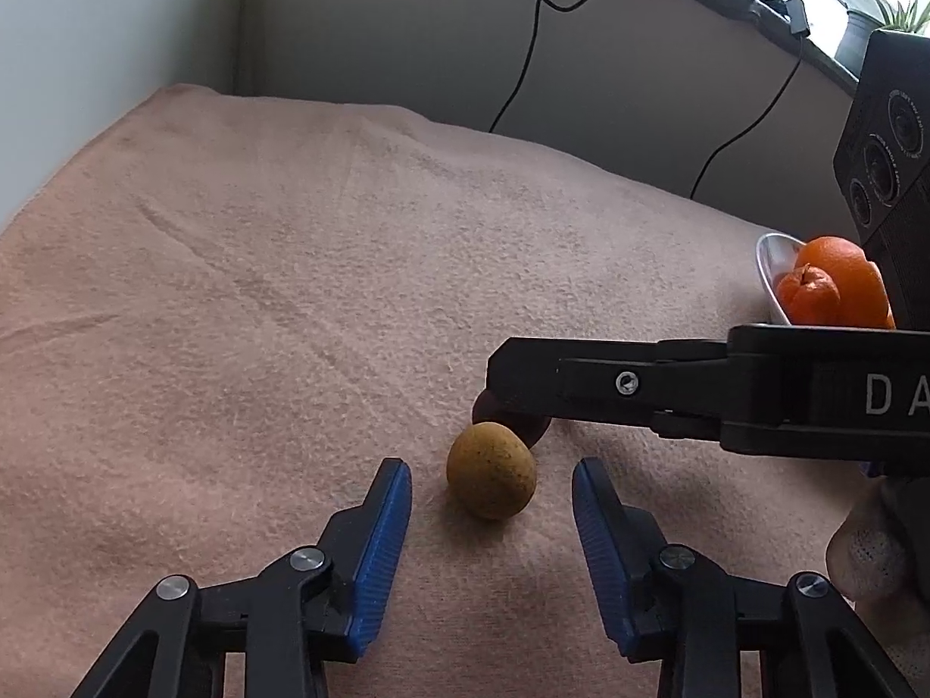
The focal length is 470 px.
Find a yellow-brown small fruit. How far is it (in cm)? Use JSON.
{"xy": [491, 467], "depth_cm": 11.9}
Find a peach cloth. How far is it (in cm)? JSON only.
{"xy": [242, 302], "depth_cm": 15.2}
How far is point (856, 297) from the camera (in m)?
0.217
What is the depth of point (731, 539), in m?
0.146
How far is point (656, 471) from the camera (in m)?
0.158
